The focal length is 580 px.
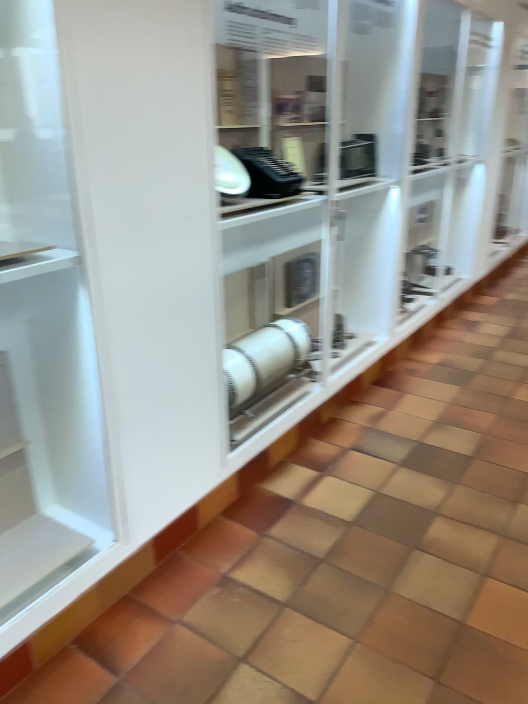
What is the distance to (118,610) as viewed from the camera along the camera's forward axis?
6.25 ft

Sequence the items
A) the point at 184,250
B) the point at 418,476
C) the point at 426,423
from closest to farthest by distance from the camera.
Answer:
the point at 184,250
the point at 418,476
the point at 426,423

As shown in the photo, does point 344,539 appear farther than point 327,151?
No

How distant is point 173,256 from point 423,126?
80.7 inches

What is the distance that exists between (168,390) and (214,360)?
9.1 inches

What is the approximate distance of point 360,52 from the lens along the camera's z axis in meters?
3.19

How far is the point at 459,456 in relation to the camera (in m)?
2.73

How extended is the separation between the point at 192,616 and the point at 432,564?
2.81 ft

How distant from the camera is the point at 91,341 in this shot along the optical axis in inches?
69.1

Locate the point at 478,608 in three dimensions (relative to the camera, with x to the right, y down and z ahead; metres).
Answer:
(0.70, 0.85, 1.89)

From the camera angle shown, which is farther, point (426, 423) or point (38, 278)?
point (426, 423)

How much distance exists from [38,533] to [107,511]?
0.78 ft

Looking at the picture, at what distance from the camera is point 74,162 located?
5.20 feet

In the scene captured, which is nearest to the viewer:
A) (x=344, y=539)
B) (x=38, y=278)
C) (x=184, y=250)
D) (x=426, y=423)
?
(x=38, y=278)

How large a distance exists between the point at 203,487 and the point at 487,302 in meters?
3.52

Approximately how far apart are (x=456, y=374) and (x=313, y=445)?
1268mm

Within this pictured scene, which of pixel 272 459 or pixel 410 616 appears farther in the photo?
pixel 272 459

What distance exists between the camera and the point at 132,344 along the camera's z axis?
71.8 inches

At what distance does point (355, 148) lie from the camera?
3254 mm

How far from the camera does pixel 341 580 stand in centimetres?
201

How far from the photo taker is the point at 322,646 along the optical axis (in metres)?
1.76

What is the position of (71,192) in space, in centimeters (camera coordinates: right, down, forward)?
(-52, -42, 160)

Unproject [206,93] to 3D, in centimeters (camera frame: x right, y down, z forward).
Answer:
(-18, -78, 182)
